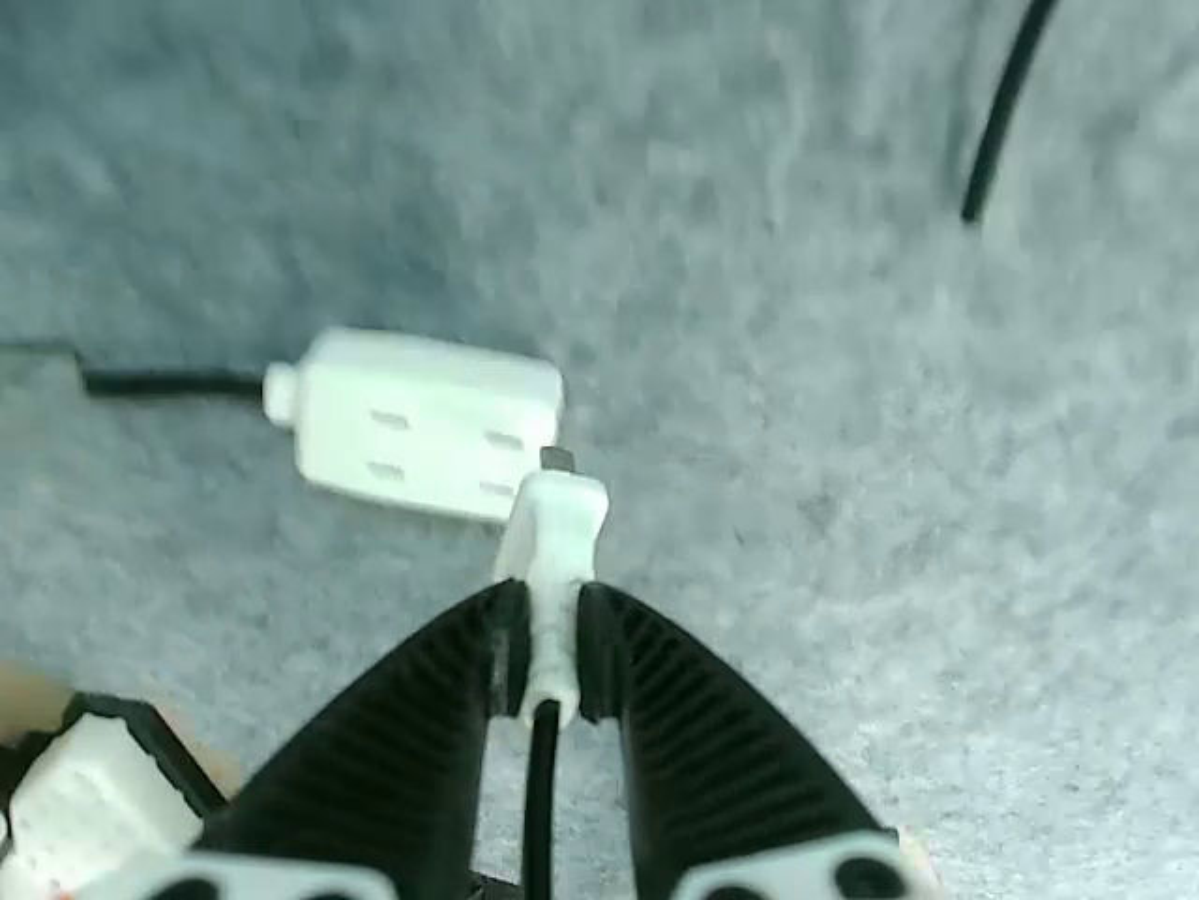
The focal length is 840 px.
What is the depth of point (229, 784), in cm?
24.0
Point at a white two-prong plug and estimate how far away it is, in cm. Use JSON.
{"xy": [551, 535], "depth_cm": 13.9}
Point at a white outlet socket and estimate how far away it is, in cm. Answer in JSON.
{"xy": [416, 424], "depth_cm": 16.0}
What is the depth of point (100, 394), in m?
0.17
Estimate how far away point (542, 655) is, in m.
0.12
